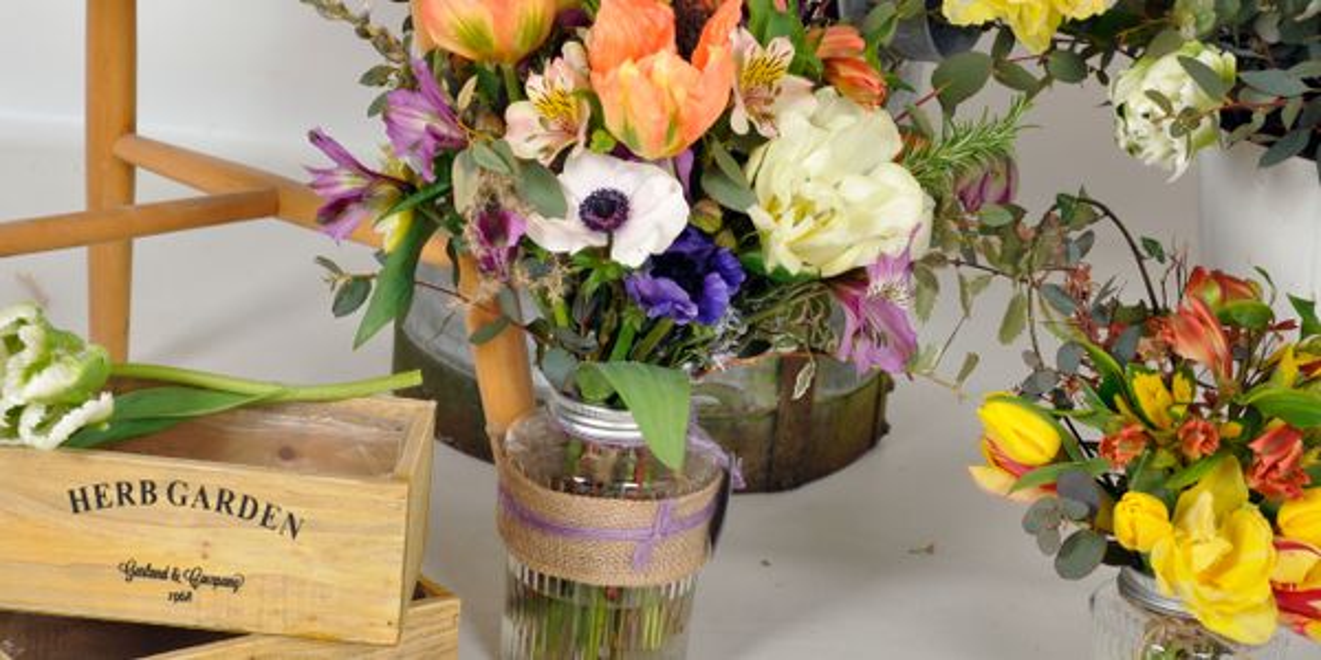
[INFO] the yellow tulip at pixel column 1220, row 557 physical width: 6 centimeters
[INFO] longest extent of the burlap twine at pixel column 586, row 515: 11 centimeters
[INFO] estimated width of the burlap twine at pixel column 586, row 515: 4 centimeters
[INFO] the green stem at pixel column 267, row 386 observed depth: 166 centimeters
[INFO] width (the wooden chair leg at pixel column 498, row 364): 3 centimeters
